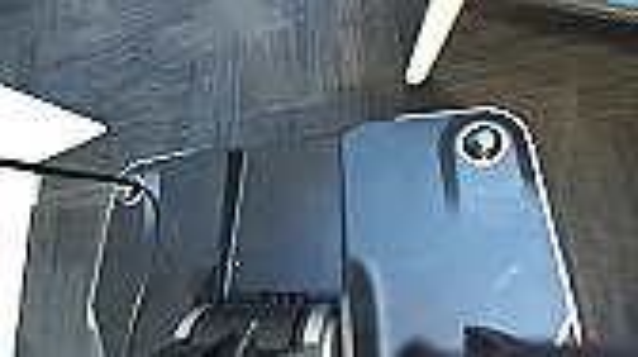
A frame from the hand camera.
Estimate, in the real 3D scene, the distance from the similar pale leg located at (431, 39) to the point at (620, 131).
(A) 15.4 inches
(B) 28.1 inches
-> (A) 15.4 inches
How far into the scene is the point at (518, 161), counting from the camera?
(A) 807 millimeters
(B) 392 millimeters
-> (B) 392 millimeters
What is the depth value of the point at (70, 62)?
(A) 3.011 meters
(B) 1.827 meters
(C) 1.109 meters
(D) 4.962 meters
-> (C) 1.109 meters
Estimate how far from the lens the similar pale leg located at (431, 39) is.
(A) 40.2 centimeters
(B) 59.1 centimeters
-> (B) 59.1 centimeters
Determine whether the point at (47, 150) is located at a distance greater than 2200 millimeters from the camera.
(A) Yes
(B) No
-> (B) No
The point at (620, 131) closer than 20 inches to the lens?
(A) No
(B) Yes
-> (A) No
